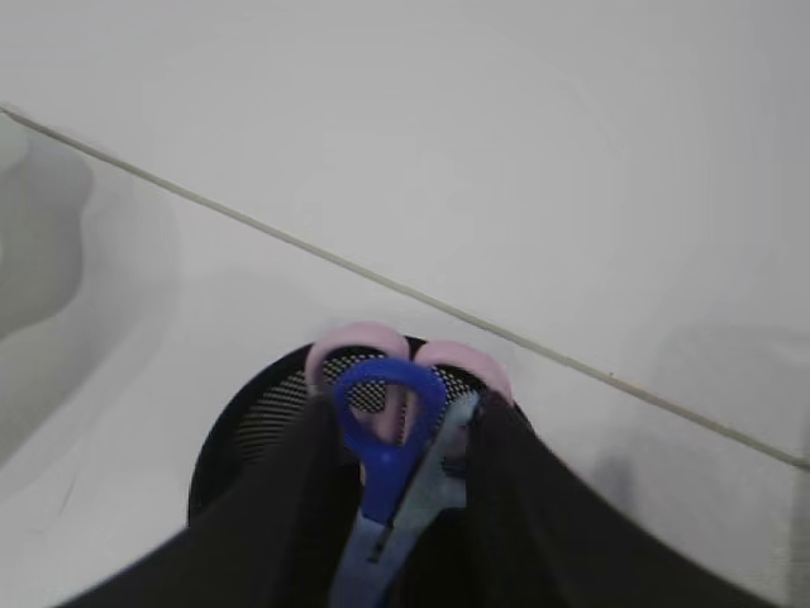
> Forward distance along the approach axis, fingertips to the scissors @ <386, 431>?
2.2 cm
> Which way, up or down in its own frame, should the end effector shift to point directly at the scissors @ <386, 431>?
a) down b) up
a) down
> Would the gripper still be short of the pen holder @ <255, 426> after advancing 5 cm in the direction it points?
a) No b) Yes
a) No
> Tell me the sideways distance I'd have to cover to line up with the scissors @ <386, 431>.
left: 0.3 cm
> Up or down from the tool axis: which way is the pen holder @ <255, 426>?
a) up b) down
b) down
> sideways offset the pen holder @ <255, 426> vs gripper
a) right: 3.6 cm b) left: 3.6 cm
b) left: 3.6 cm
